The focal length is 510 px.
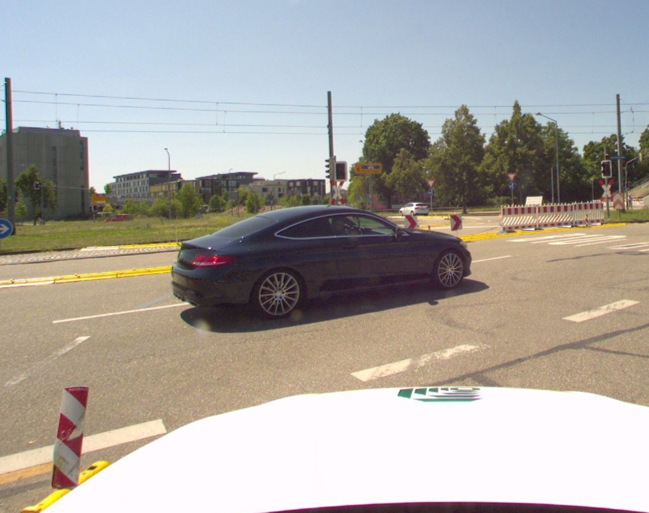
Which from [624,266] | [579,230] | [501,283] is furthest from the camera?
[579,230]

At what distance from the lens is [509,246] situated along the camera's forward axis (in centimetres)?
1379

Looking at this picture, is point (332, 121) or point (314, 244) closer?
point (314, 244)

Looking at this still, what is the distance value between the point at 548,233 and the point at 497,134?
39.4m

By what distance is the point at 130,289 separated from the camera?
6.25 meters

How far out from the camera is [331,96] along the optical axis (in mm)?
33786

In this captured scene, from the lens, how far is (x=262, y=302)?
21.8ft

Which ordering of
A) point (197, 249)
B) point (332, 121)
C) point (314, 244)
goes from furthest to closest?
1. point (332, 121)
2. point (314, 244)
3. point (197, 249)

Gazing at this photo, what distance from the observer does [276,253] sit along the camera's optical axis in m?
6.71

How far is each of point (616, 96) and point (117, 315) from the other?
117ft

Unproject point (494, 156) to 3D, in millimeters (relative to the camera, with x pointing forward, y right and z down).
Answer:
(53621, 19224, -10997)

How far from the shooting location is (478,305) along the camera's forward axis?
6.70 m

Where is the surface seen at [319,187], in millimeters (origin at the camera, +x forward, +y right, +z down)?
(25443, -51, -3381)

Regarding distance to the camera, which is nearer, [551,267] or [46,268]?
[551,267]

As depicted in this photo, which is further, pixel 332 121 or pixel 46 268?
pixel 332 121

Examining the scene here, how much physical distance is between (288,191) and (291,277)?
7521 centimetres

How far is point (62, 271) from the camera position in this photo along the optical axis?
1300 centimetres

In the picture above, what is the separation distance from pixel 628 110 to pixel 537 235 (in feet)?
65.8

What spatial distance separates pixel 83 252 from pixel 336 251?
1195 cm

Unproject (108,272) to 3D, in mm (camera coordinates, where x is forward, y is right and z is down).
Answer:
(12382, -4491, 253)

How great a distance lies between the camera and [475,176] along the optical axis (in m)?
56.1

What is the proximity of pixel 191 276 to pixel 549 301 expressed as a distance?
4.63 m

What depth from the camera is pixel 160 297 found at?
6.25 m
